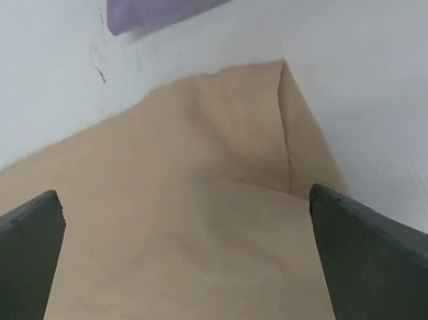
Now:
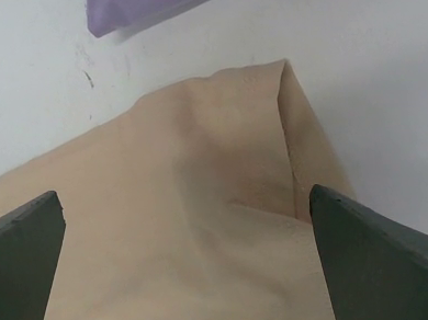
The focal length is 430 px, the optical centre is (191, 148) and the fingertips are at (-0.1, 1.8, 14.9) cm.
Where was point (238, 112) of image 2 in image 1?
[242, 104]
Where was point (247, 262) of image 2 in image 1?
[248, 236]
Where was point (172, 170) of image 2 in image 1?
[179, 156]
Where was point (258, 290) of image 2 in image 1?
[258, 263]
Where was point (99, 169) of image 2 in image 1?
[108, 157]
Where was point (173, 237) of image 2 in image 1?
[178, 216]
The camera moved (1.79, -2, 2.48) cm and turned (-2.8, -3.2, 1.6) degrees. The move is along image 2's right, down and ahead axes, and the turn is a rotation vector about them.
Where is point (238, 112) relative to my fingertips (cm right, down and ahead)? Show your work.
Same point in image 1: (242, 104)
Lens distortion: small
Without the rotation = (242, 104) rotated by (2.8, 3.2, -1.6) degrees = (265, 80)
Disparity in y = 80 − 112 = -32 px
Pixels from centre = 80 − 148 = -68 px
Depth = (focal length × move down − pixels from centre × move ahead) ÷ disparity = (430 × (-2) − (-68) × 2.48) ÷ (-32) = (-860 − (-168.64)) ÷ (-32) = -691.36 ÷ (-32) = 21.6 cm
Right of the camera = (x − centre x) × depth ÷ focal length = (238 − 191) × 21.6 ÷ 430 = 2.4 cm
Down from the camera = (y − centre y) × depth ÷ focal length = (112 − 148) × 21.6 ÷ 430 = -1.8 cm
Offset = (right, down, depth) − fingertips = (2.4, -1.8, 21.6) − (-0.1, 1.8, 14.9) = (2.5, -3.6, 6.7) cm
Would the fingertips close on that exact spot? no
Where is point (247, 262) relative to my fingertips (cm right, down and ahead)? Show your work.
Same point in image 1: (248, 236)
Lens distortion: small
Without the rotation = (248, 236) rotated by (2.8, 3.2, -1.6) degrees = (274, 213)
Disparity in y = 213 − 262 = -49 px
Pixels from centre = 213 − 148 = 65 px
Depth = (focal length × move down − pixels from centre × move ahead) ÷ disparity = (430 × (-2) − 65 × 2.48) ÷ (-49) = (-860 − 161.2) ÷ (-49) = -1021.2 ÷ (-49) = 20.8 cm
Right of the camera = (x − centre x) × depth ÷ focal length = (247 − 191) × 20.8 ÷ 430 = 2.7 cm
Down from the camera = (y − centre y) × depth ÷ focal length = (262 − 148) × 20.8 ÷ 430 = 5.5 cm
Offset = (right, down, depth) − fingertips = (2.7, 5.5, 20.8) − (-0.1, 1.8, 14.9) = (2.8, 3.7, 5.9) cm
Would the fingertips close on that exact spot? no
